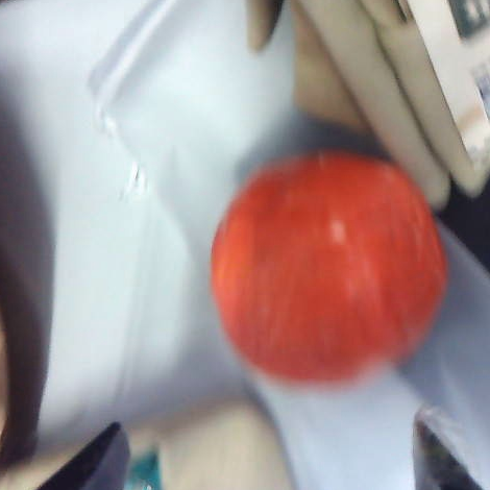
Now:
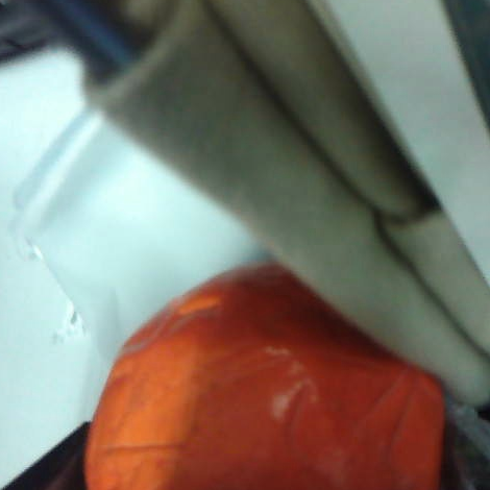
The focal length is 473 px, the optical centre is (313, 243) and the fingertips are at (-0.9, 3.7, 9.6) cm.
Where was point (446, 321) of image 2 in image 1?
[414, 120]
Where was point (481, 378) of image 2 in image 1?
[437, 180]
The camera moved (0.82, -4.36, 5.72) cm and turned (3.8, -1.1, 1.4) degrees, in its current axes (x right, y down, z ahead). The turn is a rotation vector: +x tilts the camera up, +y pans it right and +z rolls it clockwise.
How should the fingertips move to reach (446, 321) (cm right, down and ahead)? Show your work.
In image 1: (414, 120)
Lens distortion: small
Corrected for the turn = (414, 120) rotated by (-3.8, 1.1, -1.4) degrees = (419, 150)
Disparity in y = 150 - 321 = -171 px
Pixels from centre = 150 - 243 = -93 px
Depth = (focal length * move down - pixels from centre * move ahead) / disparity = (473 * (-4.36) - (-93) * 5.72) / (-171) = (-2062.28 - (-531.96)) / (-171) = -1530.32 / (-171) = 8.9 cm
Right of the camera = (x - centre x) * depth / focal length = (446 - 313) * 8.9 / 473 = 2.5 cm
Down from the camera = (y - centre y) * depth / focal length = (321 - 243) * 8.9 / 473 = 1.5 cm
Offset = (right, down, depth) - fingertips = (2.5, 1.5, 8.9) - (-0.9, 3.7, 9.6) = (3.4, -2.2, -0.7) cm
Between the fingers? no
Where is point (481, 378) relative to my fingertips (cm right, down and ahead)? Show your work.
In image 1: (437, 180)
Lens distortion: small
Corrected for the turn = (437, 180) rotated by (-3.8, 1.1, -1.4) degrees = (445, 208)
Disparity in y = 208 - 378 = -170 px
Pixels from centre = 208 - 243 = -35 px
Depth = (focal length * move down - pixels from centre * move ahead) / disparity = (473 * (-4.36) - (-35) * 5.72) / (-170) = (-2062.28 - (-200.2)) / (-170) = -1862.08 / (-170) = 11.0 cm
Right of the camera = (x - centre x) * depth / focal length = (481 - 313) * 11.0 / 473 = 3.9 cm
Down from the camera = (y - centre y) * depth / focal length = (378 - 243) * 11.0 / 473 = 3.1 cm
Offset = (right, down, depth) - fingertips = (3.9, 3.1, 11.0) - (-0.9, 3.7, 9.6) = (4.8, -0.6, 1.4) cm
Between the fingers? no
